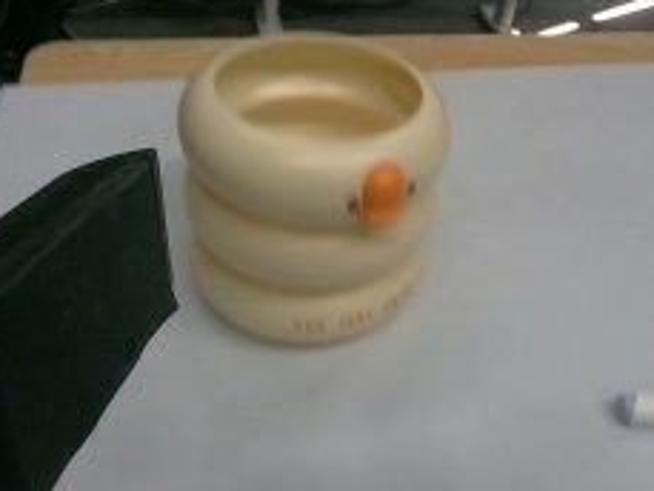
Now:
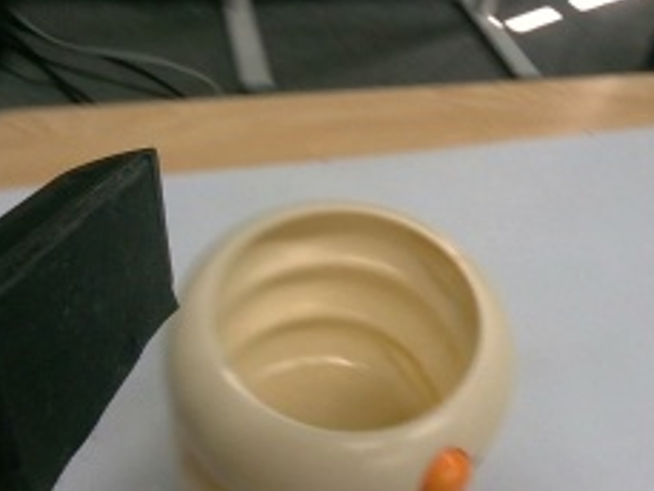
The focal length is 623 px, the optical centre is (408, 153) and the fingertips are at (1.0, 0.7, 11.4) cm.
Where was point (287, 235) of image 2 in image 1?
[274, 65]
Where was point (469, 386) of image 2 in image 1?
[409, 130]
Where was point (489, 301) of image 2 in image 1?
[431, 88]
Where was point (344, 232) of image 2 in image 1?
[319, 69]
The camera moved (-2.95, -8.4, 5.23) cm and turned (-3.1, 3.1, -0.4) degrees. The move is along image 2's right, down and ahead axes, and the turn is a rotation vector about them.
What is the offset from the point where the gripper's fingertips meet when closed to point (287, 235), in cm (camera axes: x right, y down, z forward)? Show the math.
Same point in image 1: (274, 65)
Lens distortion: small
Without the rotation = (274, 65) rotated by (3.1, -3.1, 0.4) degrees = (238, 28)
Shift in y = 28 - 235 = -207 px
Pixels from centre = 28 - 153 = -125 px
Depth = (focal length * move down - pixels from centre * move ahead) / shift = (623 * (-8.4) - (-125) * 5.23) / (-207) = (-5233.2 - (-653.75)) / (-207) = -4579.45 / (-207) = 22.1 cm
Right of the camera = (x - centre x) * depth / focal length = (287 - 408) * 22.1 / 623 = -4.3 cm
Down from the camera = (y - centre y) * depth / focal length = (235 - 153) * 22.1 / 623 = 2.9 cm
Offset = (right, down, depth) - fingertips = (-4.3, 2.9, 22.1) - (1.0, 0.7, 11.4) = (-5.3, 2.2, 10.7) cm
If I closed now, would that point be between the fingertips? no
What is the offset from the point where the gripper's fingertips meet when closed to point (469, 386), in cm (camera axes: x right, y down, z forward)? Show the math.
Same point in image 1: (409, 130)
Lens distortion: small
Without the rotation = (409, 130) rotated by (3.1, -3.1, 0.4) degrees = (375, 96)
Shift in y = 96 - 386 = -290 px
Pixels from centre = 96 - 153 = -57 px
Depth = (focal length * move down - pixels from centre * move ahead) / shift = (623 * (-8.4) - (-57) * 5.23) / (-290) = (-5233.2 - (-298.11)) / (-290) = -4935.09 / (-290) = 17.0 cm
Right of the camera = (x - centre x) * depth / focal length = (469 - 408) * 17.0 / 623 = 1.7 cm
Down from the camera = (y - centre y) * depth / focal length = (386 - 153) * 17.0 / 623 = 6.4 cm
Offset = (right, down, depth) - fingertips = (1.7, 6.4, 17.0) - (1.0, 0.7, 11.4) = (0.7, 5.7, 5.6) cm
If I closed now, would that point be between the fingertips? no
